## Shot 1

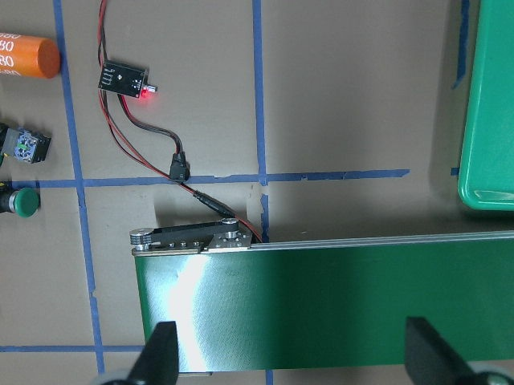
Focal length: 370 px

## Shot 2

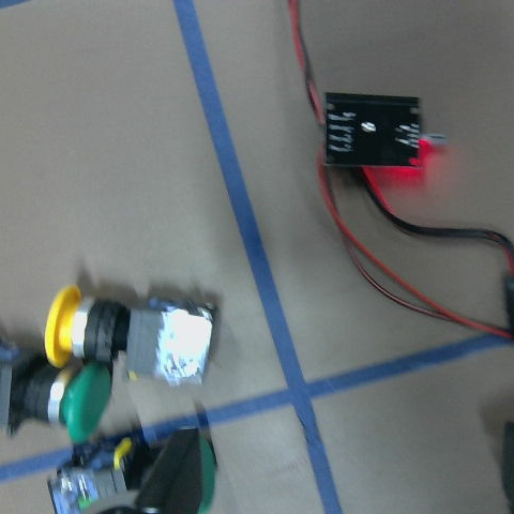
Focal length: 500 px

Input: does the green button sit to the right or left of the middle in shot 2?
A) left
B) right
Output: A
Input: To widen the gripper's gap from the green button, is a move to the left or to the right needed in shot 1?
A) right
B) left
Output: A
